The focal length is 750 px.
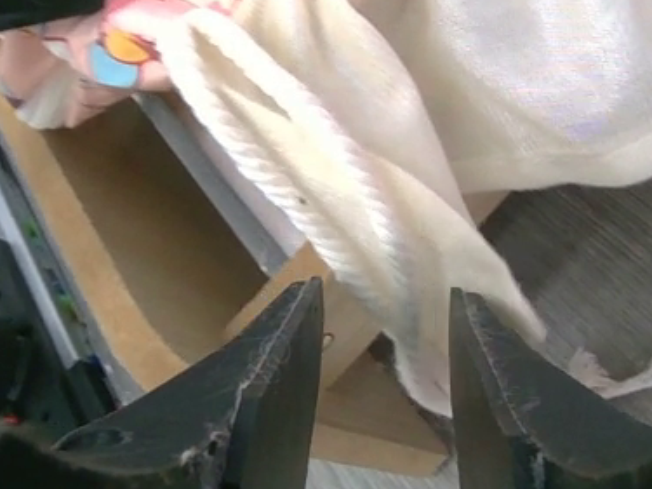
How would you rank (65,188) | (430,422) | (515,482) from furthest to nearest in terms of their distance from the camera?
1. (430,422)
2. (65,188)
3. (515,482)

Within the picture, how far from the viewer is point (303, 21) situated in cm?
14.2

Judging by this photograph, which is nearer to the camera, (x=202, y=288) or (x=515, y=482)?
(x=515, y=482)

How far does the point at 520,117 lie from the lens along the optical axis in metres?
0.159

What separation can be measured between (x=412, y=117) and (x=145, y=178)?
162mm

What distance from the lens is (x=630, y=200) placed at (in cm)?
28.4

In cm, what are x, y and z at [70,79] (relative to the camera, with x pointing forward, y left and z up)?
(20.6, 6.8, 4.4)

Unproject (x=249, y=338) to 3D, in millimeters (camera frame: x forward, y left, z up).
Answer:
(114, 11, -14)

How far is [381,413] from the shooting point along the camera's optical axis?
27.0cm

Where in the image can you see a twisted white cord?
(284, 133)

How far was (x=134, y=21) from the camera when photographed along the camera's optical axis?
0.466ft

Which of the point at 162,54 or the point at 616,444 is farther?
the point at 162,54

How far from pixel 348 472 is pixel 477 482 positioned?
0.225 meters

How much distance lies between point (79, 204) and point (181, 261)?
38mm

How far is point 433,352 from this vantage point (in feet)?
0.504

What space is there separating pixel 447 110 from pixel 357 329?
8.7 cm

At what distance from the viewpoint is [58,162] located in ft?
0.763

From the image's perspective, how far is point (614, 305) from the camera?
275 millimetres
